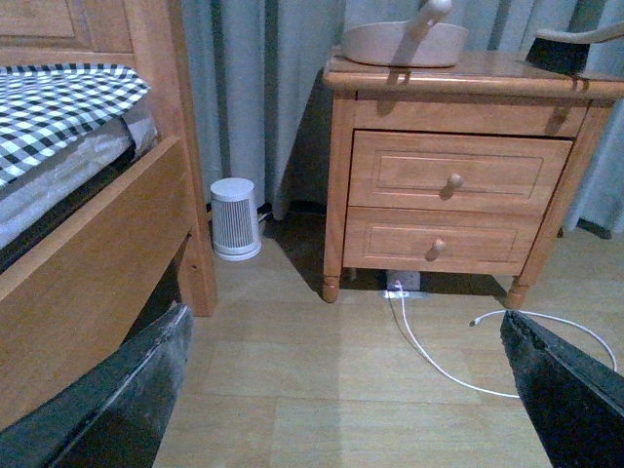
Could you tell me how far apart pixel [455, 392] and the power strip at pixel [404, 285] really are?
The distance is about 28.8 cm.
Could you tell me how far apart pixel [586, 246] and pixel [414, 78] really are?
The distance is about 85.8 cm.
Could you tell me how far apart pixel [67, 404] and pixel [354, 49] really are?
The distance is about 76.5 cm.
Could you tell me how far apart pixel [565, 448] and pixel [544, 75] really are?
The distance is about 73.2 cm.
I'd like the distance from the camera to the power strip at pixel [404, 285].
Estimated at 93.9 cm.
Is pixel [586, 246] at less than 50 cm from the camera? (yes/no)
No
